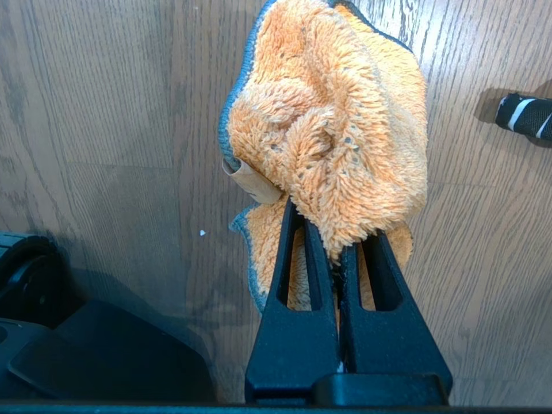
In this picture, how far from the camera is the spot at (x=226, y=380)?
=> About 56.3 centimetres
In this picture, how far from the camera is the spot at (x=129, y=192)?
=> About 45.4 centimetres
In this picture, how far from the camera is the spot at (x=527, y=110)?
=> About 31.5 centimetres
In this picture, how far from the camera is the spot at (x=175, y=143)?
=> About 42.5 centimetres
In this picture, how far from the camera is the spot at (x=32, y=272)?
=> About 43.5 centimetres
